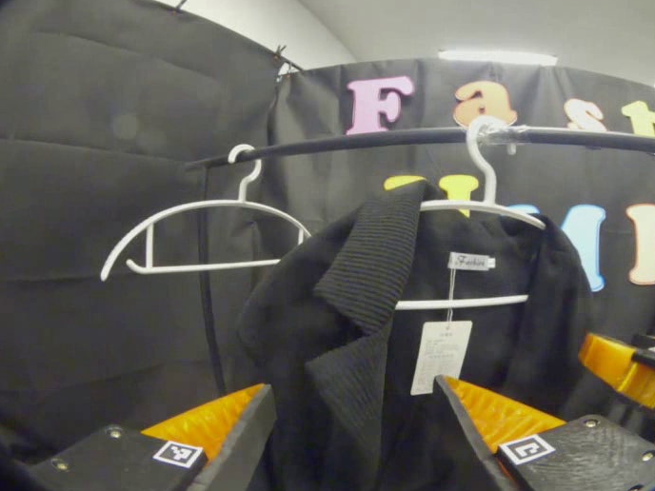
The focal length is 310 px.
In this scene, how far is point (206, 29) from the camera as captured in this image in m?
0.884

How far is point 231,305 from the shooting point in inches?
42.03

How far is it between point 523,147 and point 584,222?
37.0cm

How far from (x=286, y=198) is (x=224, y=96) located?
54.1cm

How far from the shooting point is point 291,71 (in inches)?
54.02

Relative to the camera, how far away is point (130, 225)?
75.5cm

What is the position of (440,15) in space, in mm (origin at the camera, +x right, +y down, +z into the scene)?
(956, -2308, 1805)

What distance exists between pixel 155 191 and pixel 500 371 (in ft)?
3.169

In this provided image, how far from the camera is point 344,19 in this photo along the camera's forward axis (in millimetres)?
2102

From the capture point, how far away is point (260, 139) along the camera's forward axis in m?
1.205

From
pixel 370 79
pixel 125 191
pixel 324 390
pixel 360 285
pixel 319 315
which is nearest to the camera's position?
pixel 324 390

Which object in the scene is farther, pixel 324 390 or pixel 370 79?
pixel 370 79

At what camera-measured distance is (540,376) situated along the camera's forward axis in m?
0.234

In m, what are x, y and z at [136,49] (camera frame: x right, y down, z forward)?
(-0.662, -0.725, 0.658)

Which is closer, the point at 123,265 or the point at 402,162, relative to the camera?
the point at 123,265

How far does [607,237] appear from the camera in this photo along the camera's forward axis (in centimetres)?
60.3

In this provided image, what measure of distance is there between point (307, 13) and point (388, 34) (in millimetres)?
881
